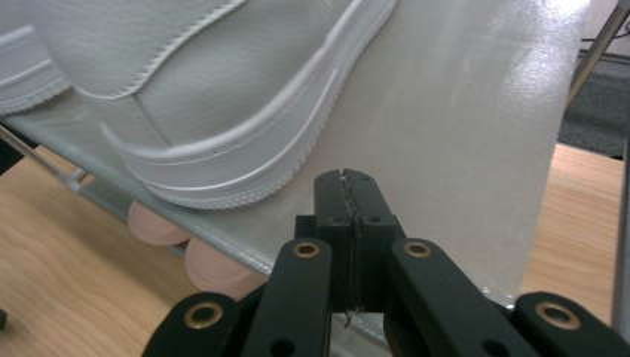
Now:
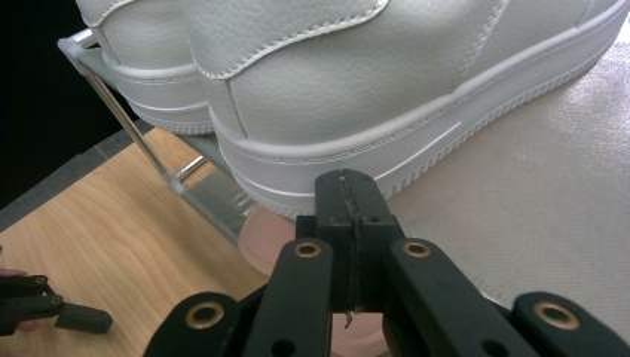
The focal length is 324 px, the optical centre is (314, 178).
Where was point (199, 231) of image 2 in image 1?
[98, 221]
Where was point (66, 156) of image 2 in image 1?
out of view
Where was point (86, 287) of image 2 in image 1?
out of view
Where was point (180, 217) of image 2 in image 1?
[79, 213]
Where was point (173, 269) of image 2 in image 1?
[73, 261]
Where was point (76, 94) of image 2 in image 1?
out of view
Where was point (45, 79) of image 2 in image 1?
out of view
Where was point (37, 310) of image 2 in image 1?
out of view
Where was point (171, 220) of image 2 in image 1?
[70, 217]
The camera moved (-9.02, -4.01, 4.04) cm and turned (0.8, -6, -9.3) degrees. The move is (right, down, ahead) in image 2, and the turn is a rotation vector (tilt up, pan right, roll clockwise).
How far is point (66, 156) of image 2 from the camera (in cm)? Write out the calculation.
In image 1: out of view, so can't triangulate
Depth ~ 122.2 cm
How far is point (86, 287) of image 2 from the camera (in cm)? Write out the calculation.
In image 1: out of view, so can't triangulate
Depth ~ 33.4 cm
